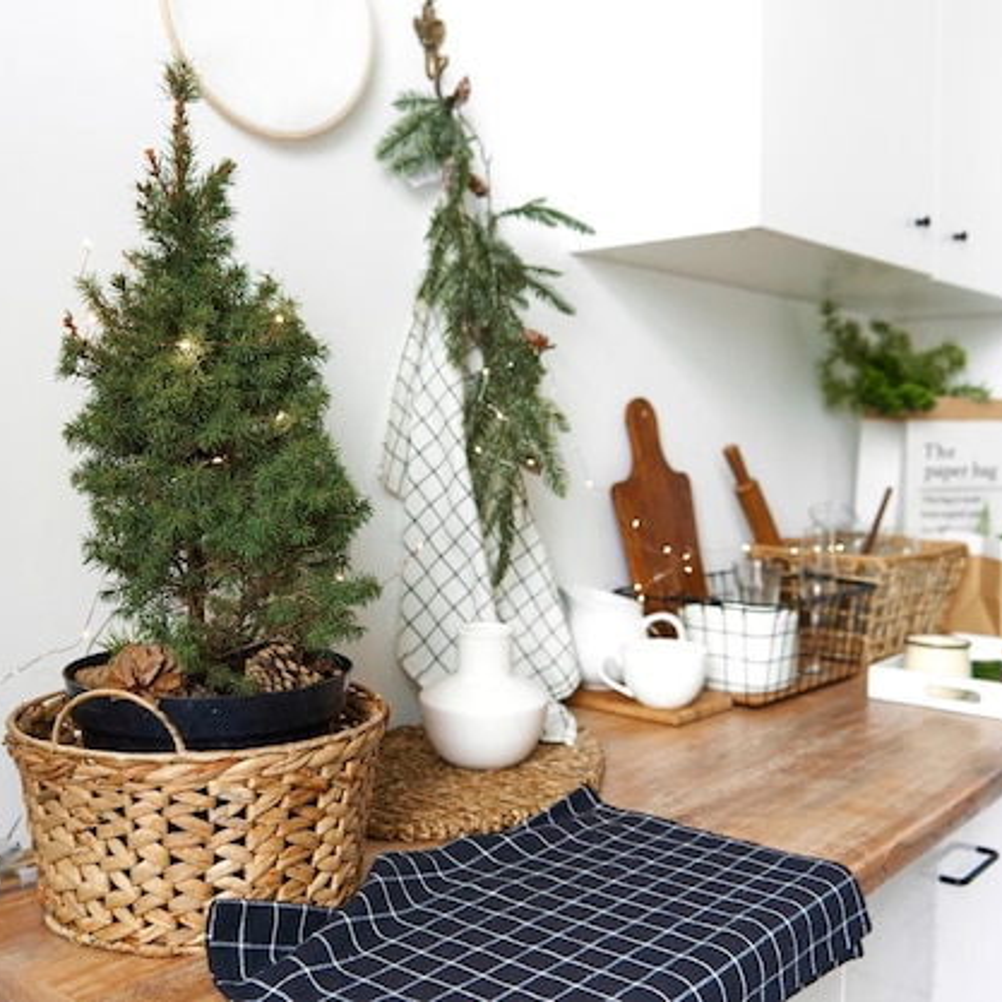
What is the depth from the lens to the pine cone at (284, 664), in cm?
80.6
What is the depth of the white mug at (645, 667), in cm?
134.7
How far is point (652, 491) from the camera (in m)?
1.61
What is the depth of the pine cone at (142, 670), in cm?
76.2
